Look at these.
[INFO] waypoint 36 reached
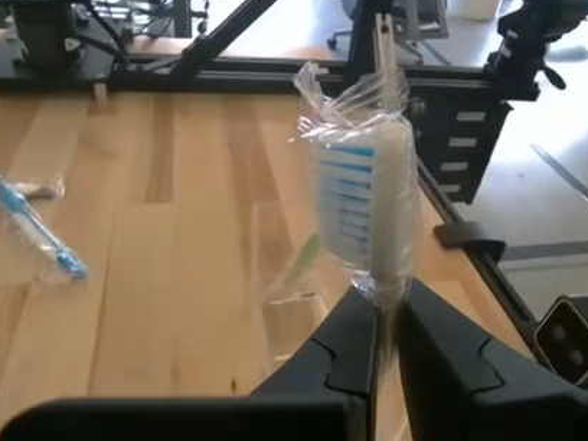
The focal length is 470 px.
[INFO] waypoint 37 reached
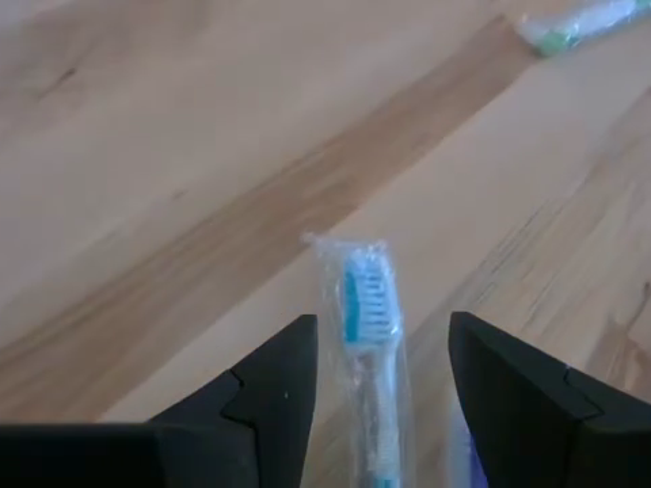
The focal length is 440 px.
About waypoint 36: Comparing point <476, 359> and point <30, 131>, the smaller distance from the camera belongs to point <476, 359>.
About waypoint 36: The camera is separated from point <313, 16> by 338 centimeters.
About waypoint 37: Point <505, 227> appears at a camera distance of 16 centimeters.
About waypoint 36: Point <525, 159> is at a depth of 225 centimeters.
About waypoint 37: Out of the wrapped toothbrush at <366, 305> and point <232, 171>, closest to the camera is the wrapped toothbrush at <366, 305>.
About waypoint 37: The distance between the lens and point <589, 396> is 6 centimeters.
